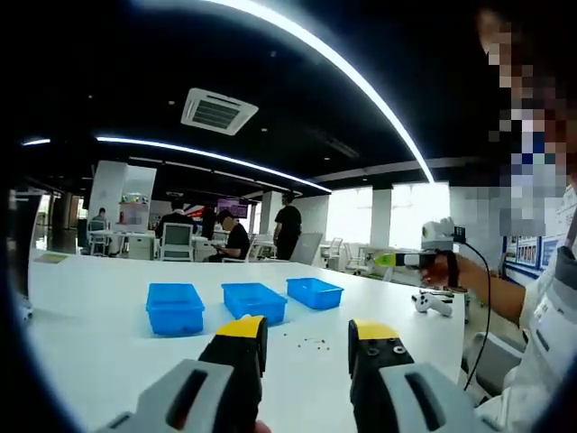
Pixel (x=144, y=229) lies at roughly 275.5 cm from the camera.
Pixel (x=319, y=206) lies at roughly 524.5 cm from the camera.
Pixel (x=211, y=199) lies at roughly 514.8 cm from the camera.
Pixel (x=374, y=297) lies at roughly 65.7 cm from the camera.
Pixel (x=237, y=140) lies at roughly 296.6 cm from the camera.
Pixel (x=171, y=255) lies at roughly 215.7 cm from the camera.
